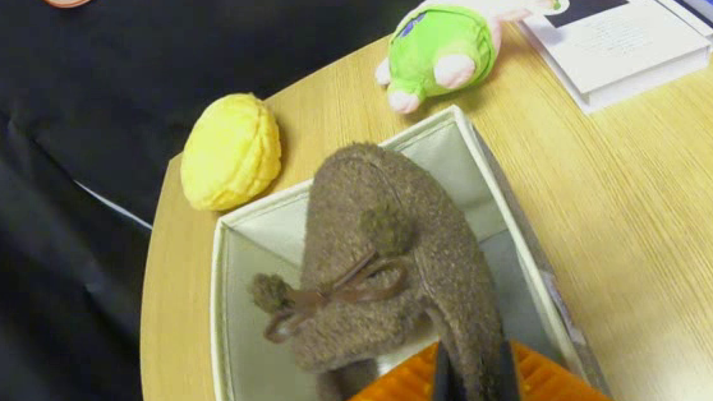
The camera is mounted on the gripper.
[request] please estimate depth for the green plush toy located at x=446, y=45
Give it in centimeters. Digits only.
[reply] 37.2
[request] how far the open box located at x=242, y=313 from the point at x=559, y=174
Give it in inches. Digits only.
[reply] 11.7
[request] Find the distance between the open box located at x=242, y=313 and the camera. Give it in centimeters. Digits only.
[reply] 25.7
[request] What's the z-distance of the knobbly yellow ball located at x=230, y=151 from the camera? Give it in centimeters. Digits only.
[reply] 51.8
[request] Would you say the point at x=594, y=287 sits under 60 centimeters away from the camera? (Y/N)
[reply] Y
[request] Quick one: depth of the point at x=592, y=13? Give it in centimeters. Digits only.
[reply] 38.5
